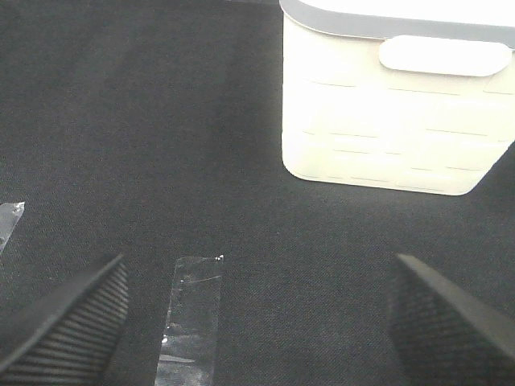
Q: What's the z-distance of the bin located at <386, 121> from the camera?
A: approximately 13.6 inches
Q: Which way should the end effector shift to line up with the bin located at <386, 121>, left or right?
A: right
